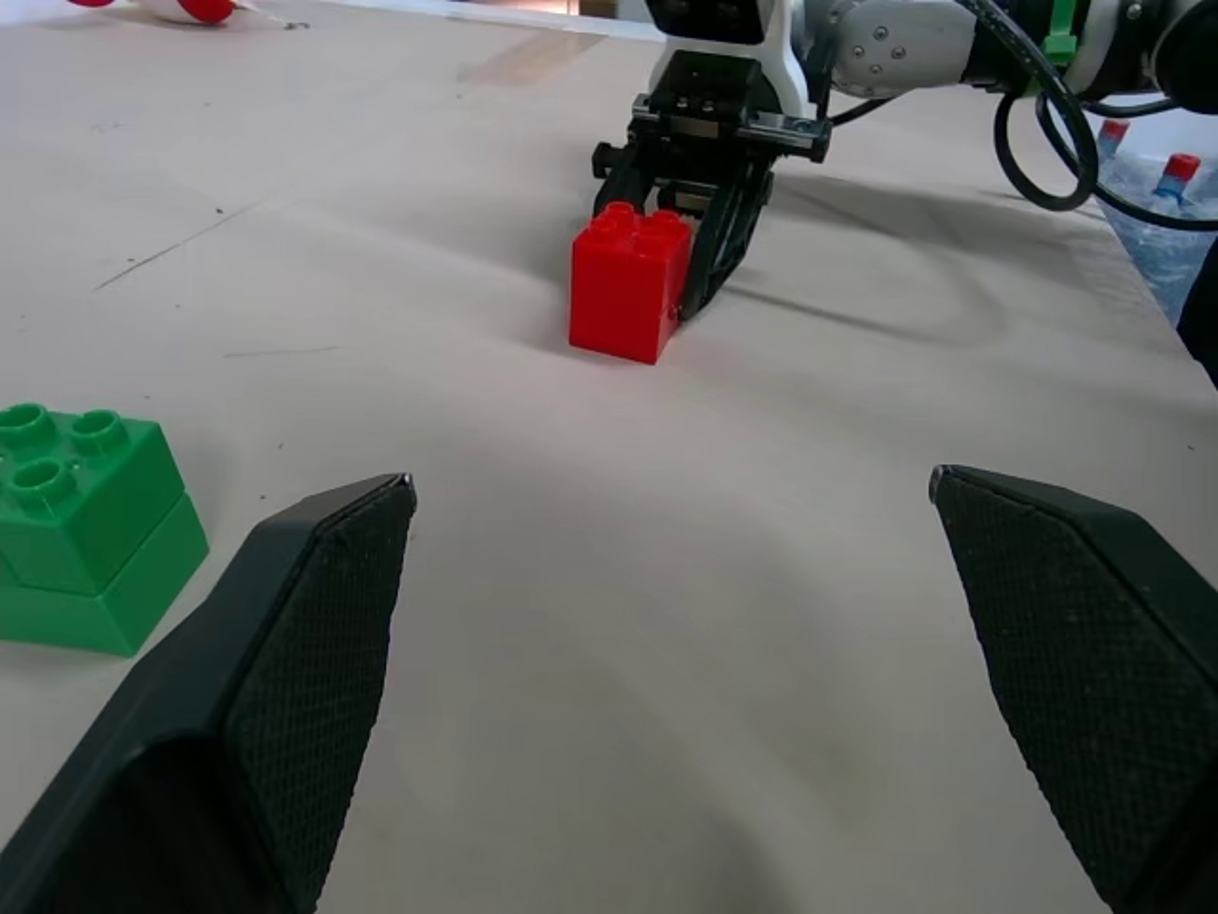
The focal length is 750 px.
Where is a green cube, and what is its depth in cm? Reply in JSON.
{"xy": [86, 524], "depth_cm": 13.8}
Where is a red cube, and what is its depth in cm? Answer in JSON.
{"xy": [628, 284], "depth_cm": 24.1}
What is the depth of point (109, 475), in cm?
14.2
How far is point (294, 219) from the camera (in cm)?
32.9
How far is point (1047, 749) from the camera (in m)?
0.076
